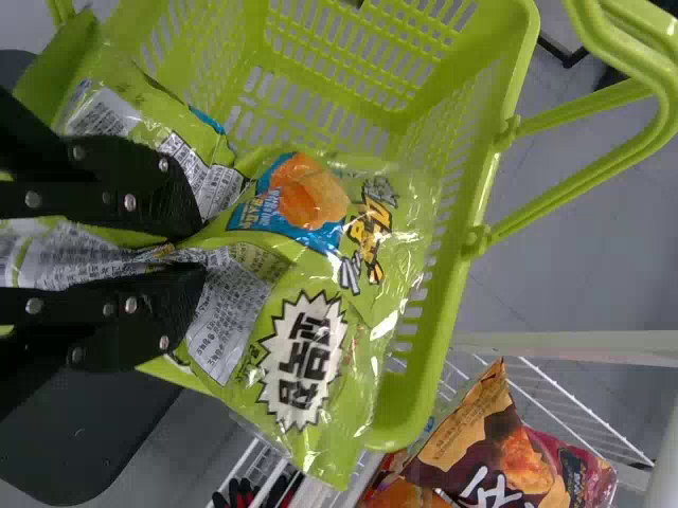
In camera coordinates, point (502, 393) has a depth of 40 centimetres.
